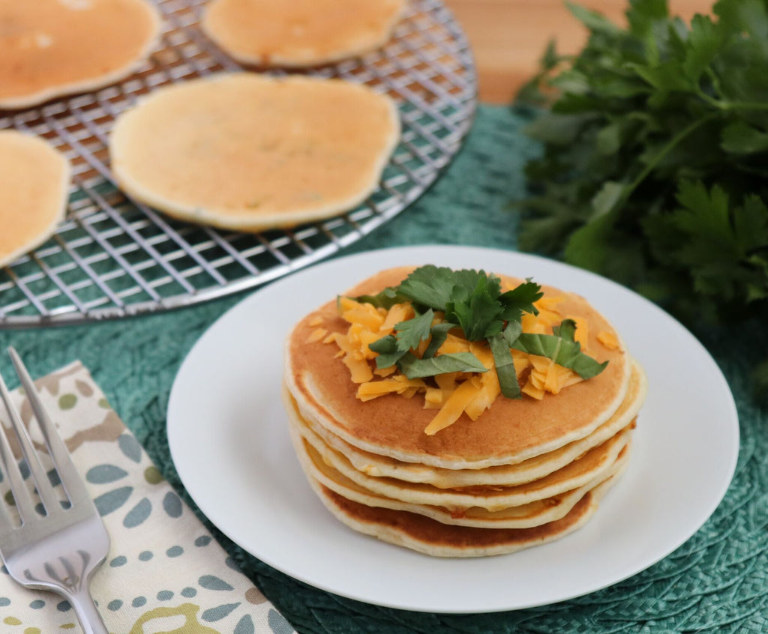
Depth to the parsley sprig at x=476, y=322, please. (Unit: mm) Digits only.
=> 404
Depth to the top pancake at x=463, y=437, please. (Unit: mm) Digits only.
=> 392
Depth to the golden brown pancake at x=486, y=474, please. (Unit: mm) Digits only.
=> 393
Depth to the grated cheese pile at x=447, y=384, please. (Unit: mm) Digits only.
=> 402
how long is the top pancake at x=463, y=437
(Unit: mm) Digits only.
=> 103
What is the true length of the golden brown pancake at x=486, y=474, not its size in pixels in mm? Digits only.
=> 103
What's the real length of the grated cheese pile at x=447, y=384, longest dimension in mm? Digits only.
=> 98
